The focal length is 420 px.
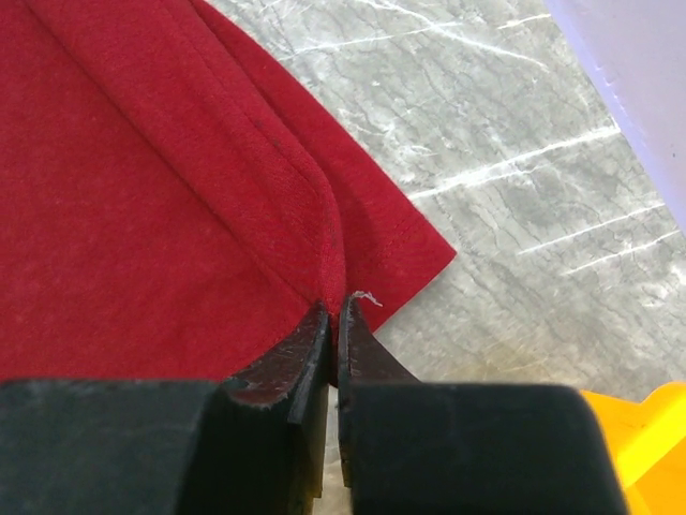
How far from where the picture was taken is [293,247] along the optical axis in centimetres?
17.3

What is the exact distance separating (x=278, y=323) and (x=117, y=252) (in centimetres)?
7.0

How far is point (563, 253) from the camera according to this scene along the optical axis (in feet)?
0.679

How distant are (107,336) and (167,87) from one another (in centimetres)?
10.2

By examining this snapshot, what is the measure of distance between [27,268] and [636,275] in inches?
10.93

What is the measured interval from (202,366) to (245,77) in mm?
120

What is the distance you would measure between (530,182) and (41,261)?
215mm

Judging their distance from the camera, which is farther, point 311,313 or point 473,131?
point 473,131

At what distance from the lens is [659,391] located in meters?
0.153

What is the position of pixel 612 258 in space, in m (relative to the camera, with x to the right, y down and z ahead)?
(0.133, 0.001, 0.213)

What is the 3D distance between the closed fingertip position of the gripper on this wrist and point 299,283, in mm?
30

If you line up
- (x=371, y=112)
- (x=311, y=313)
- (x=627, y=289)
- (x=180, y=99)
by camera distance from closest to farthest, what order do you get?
(x=311, y=313) < (x=180, y=99) < (x=371, y=112) < (x=627, y=289)

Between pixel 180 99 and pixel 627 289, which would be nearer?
pixel 180 99

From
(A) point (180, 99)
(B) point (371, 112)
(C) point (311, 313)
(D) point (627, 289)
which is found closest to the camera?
(C) point (311, 313)

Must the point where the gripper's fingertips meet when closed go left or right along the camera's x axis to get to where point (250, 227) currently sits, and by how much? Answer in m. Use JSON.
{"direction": "left", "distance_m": 0.036}

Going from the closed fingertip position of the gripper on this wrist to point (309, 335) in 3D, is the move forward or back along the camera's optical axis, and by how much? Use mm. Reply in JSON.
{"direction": "back", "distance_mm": 40}

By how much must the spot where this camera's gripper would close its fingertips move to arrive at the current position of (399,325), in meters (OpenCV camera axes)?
(0.027, 0.013, 0.038)

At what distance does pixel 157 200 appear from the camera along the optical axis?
17.1cm

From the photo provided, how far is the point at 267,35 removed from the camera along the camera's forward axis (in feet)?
0.596

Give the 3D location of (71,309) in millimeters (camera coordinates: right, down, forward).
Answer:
(-109, 21, 163)

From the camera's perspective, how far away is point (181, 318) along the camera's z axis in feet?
0.561

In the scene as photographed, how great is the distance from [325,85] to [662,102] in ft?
0.540

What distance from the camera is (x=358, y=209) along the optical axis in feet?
0.597

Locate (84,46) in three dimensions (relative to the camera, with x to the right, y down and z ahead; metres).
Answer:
(-0.104, -0.081, 0.163)

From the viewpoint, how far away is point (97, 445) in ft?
0.101

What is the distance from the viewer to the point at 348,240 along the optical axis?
7.09 inches
